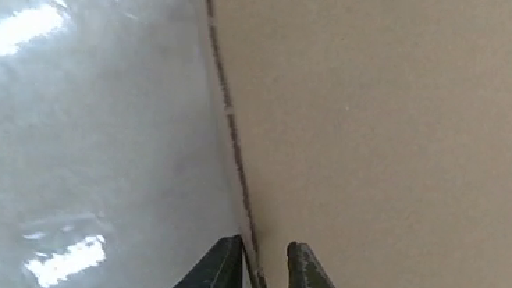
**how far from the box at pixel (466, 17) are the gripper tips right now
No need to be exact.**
93 millimeters.

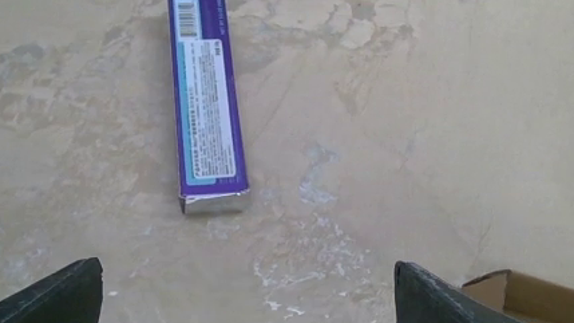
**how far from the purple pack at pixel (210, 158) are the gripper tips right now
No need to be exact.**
236 millimeters.

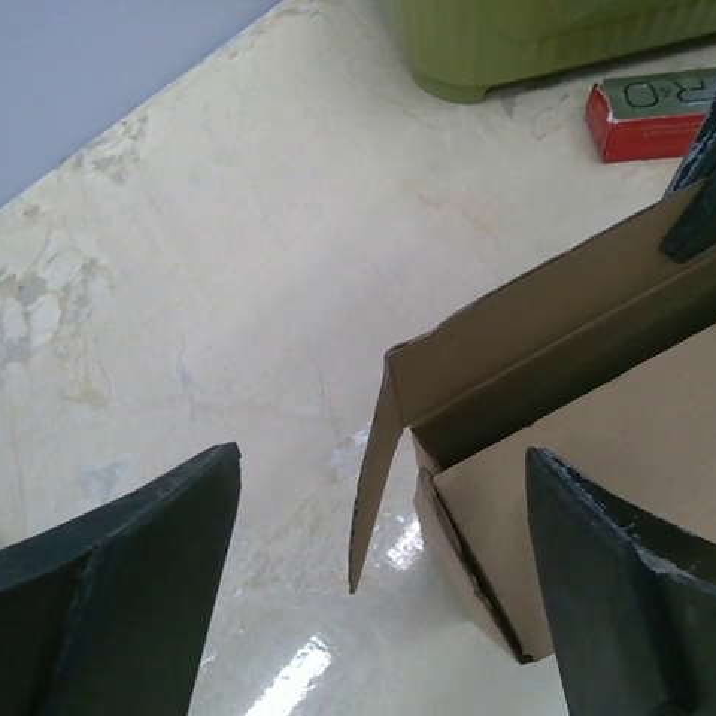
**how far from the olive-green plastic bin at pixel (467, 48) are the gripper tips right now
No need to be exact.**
383 millimeters.

